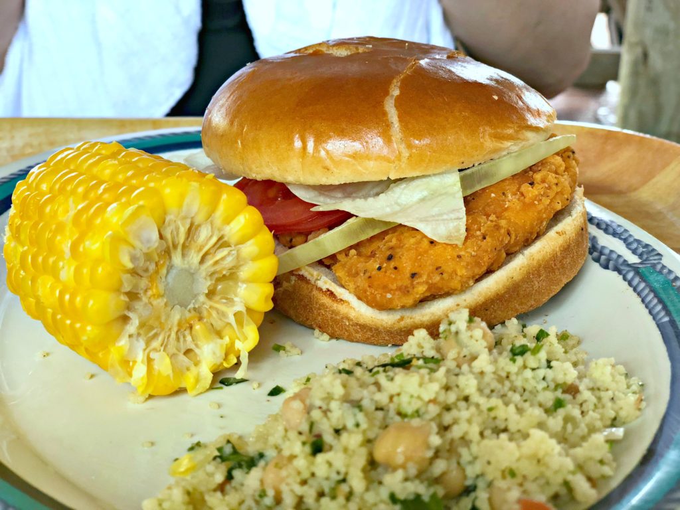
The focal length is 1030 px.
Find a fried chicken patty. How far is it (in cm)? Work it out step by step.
Pixel: (481, 249)
Edge pixels: (350, 291), (575, 181)
Size in pixels = √((575 − 350)² + (291 − 181)²) = 250 px
True size ≈ 7.7 cm
Depth = focal length × true size ÷ size in pixels = 1030 × 7.7 ÷ 250 = 31.7 cm
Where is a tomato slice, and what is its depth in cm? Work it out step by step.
Pixel: (287, 207)
Edge pixels: (234, 186), (336, 225)
Size in pixels = √((336 − 234)² + (225 − 186)²) = 109 px
True size ≈ 3.6 cm
Depth = focal length × true size ÷ size in pixels = 1030 × 3.6 ÷ 109 = 34.0 cm
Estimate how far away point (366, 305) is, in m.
0.32
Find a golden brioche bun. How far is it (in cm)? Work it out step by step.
Pixel: (368, 113)
Edge pixels: (204, 121), (547, 105)
Size in pixels = √((547 − 204)² + (121 − 105)²) = 343 px
True size ≈ 10.6 cm
Depth = focal length × true size ÷ size in pixels = 1030 × 10.6 ÷ 343 = 31.8 cm
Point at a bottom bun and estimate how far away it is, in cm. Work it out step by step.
Pixel: (481, 297)
Edge pixels: (293, 319), (584, 259)
Size in pixels = √((584 − 293)² + (319 − 259)²) = 297 px
True size ≈ 9.5 cm
Depth = focal length × true size ÷ size in pixels = 1030 × 9.5 ÷ 297 = 32.9 cm
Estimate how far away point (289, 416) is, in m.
0.26
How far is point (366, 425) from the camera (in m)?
0.25
